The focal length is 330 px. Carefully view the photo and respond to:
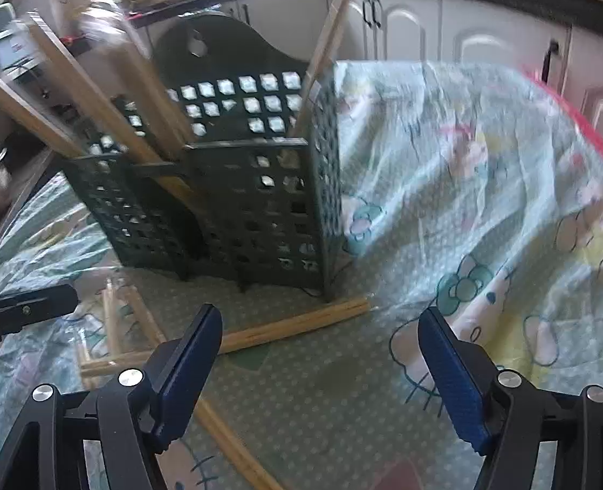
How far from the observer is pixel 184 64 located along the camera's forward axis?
0.186 m

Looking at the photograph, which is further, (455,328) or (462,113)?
(462,113)

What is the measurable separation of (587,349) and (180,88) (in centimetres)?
31.6

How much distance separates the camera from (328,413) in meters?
0.153

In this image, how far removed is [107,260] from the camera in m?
0.252

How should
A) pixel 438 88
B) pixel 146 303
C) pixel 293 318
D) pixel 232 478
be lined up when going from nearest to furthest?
pixel 232 478 < pixel 293 318 < pixel 146 303 < pixel 438 88

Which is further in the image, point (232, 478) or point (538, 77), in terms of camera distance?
point (538, 77)

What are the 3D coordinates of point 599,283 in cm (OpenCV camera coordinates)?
(20.9, 3.1, 16.2)

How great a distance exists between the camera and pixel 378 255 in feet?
0.718

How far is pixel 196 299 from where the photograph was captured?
8.56 inches

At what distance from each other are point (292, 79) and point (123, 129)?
10.3 cm

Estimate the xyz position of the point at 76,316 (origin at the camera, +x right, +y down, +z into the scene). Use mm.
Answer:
(-182, 59, 219)

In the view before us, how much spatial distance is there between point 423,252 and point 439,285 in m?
0.032

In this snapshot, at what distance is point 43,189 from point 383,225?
48.7 cm

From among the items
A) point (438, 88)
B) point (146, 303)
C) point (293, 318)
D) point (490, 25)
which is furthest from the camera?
point (490, 25)

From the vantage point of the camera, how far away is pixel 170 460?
0.142 metres

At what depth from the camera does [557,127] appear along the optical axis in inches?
11.50

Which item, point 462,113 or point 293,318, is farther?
point 462,113

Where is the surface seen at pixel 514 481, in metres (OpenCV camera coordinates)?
(0.038, 0.045, 0.040)

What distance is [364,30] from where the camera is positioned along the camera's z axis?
106.0cm

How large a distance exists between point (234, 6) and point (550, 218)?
1461mm

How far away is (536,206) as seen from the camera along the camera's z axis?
0.217 m

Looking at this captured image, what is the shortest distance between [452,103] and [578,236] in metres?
0.249
